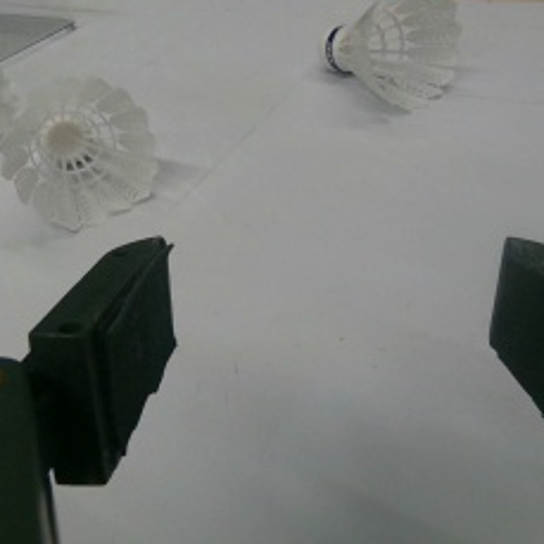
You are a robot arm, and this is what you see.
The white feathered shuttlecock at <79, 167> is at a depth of 0.22 meters.
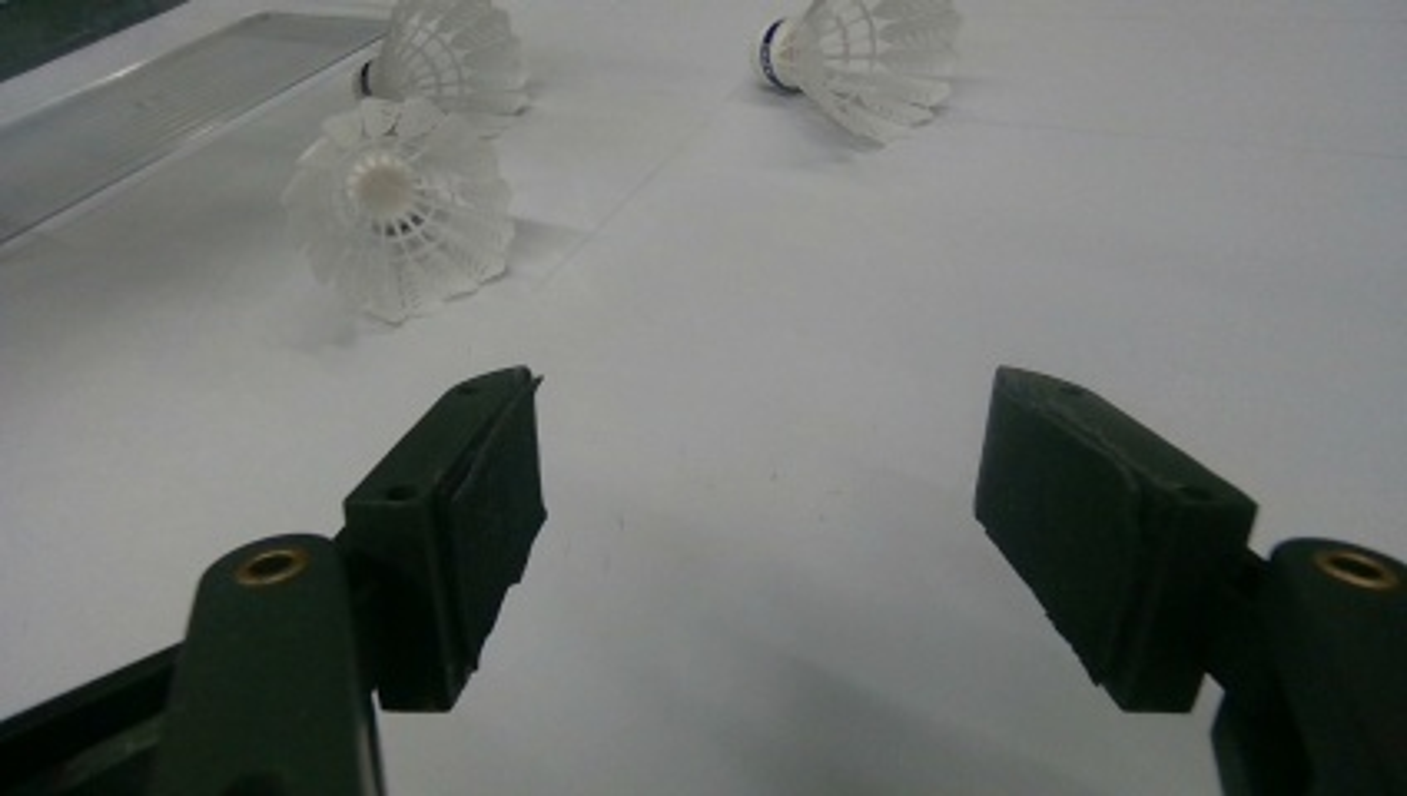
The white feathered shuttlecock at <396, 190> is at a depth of 0.21 meters.
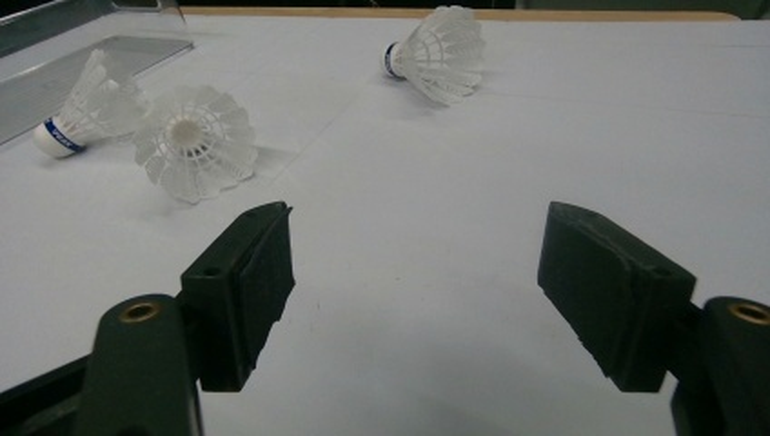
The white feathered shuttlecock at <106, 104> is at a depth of 0.27 meters.
